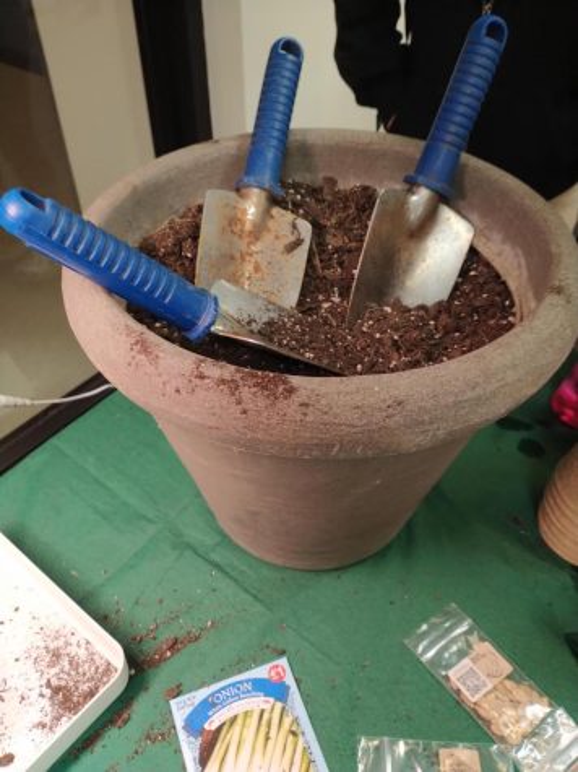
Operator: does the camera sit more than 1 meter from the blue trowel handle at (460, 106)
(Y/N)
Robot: N
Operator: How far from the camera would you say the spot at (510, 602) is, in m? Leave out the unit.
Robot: 0.676
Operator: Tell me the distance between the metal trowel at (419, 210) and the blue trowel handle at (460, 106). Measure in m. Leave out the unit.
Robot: 0.073
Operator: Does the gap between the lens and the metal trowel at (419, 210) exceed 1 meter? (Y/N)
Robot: N
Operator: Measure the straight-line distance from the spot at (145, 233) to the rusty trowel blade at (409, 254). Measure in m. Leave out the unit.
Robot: 0.184
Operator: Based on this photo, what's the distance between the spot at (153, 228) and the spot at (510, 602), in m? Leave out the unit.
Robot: 0.396
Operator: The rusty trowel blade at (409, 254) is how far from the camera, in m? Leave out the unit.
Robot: 0.599
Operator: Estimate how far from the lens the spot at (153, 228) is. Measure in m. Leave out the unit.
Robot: 0.594
